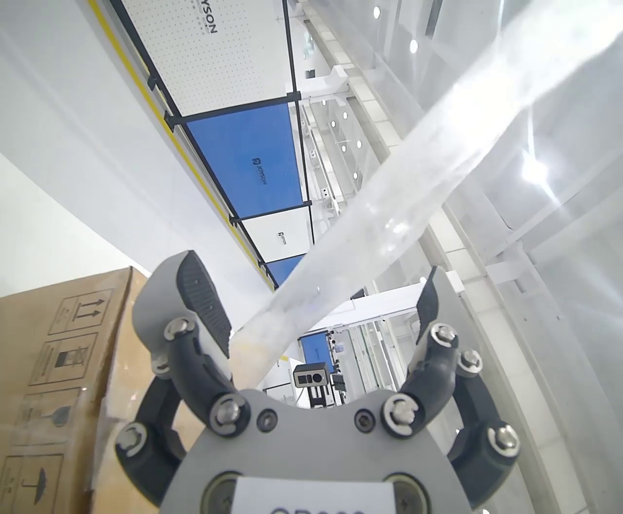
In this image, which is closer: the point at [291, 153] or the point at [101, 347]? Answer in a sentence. It's the point at [101, 347].
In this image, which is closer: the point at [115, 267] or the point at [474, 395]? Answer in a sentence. It's the point at [474, 395].
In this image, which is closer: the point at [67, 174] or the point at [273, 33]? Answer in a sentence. It's the point at [67, 174].
